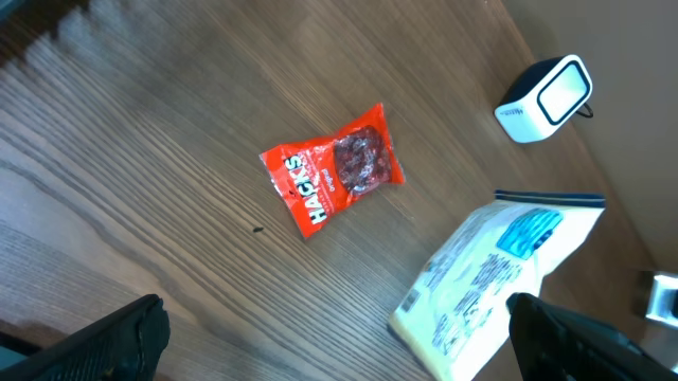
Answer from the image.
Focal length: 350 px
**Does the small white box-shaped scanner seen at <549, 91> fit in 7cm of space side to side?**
no

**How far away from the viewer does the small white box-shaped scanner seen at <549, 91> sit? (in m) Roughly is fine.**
0.52m

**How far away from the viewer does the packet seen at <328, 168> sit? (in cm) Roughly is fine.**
41cm

